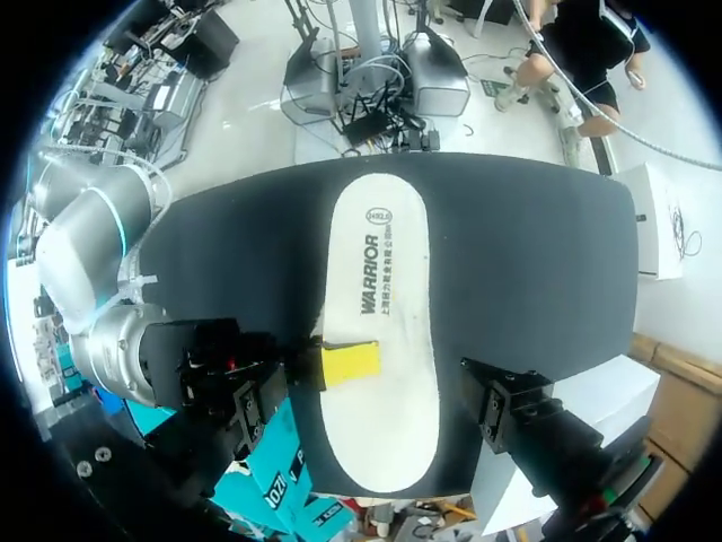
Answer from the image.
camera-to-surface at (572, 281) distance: 0.292 m
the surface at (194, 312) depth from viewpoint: 0.372 m
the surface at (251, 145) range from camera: 1.019 m
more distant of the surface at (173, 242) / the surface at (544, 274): the surface at (173, 242)
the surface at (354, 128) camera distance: 0.891 m
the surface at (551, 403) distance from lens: 0.049 m
